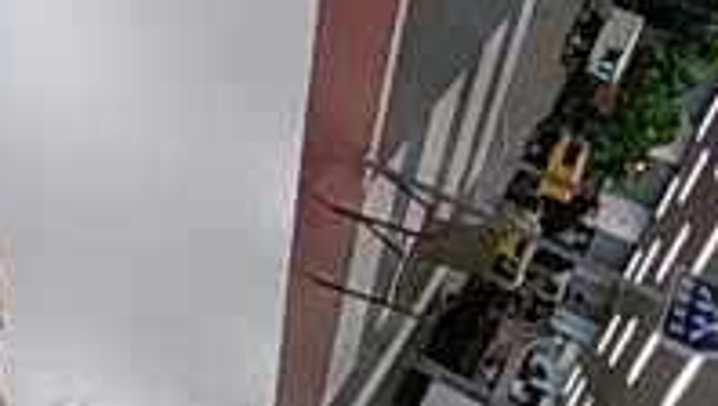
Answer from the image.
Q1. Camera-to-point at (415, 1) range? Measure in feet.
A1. Roughly 11.9 ft

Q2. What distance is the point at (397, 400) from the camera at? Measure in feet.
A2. Roughly 26.4 ft

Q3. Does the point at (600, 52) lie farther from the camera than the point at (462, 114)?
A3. Yes

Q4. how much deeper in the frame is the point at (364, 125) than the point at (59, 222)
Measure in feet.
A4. Roughly 10.9 ft

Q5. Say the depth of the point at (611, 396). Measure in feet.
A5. Roughly 30.3 ft

